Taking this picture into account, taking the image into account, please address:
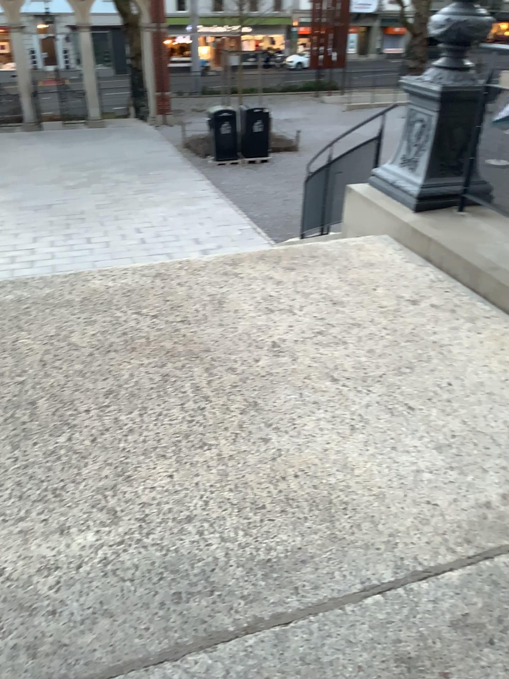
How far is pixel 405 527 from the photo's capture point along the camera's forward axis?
67.6 inches

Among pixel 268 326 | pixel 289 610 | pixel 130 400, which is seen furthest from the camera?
pixel 268 326

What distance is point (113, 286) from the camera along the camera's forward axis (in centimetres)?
318

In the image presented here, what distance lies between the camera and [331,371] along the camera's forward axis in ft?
8.03

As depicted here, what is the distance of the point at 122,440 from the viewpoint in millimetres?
2045

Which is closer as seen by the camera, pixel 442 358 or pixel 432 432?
pixel 432 432

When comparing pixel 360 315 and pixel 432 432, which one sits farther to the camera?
pixel 360 315

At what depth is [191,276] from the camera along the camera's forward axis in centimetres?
330

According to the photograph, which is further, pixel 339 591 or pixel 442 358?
pixel 442 358

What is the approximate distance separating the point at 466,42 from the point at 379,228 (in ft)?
4.12

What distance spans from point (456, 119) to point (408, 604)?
3.10 meters

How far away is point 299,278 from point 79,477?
1.82 metres

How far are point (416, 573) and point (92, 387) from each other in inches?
56.1

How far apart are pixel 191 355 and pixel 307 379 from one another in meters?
0.55

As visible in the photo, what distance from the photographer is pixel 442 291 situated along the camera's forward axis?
10.3ft

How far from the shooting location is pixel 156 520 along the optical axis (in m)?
1.73

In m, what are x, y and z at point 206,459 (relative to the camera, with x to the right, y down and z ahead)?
(-0.16, 0.45, 1.97)

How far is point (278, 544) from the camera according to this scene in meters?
1.66

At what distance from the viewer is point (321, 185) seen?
441cm

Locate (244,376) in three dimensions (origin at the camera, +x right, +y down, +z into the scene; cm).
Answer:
(-4, 19, 240)

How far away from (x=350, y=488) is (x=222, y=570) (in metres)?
0.51

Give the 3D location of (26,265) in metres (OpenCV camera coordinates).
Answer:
(-1.41, -0.41, 3.46)

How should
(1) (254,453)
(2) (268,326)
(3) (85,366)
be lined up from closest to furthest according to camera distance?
(1) (254,453) < (3) (85,366) < (2) (268,326)
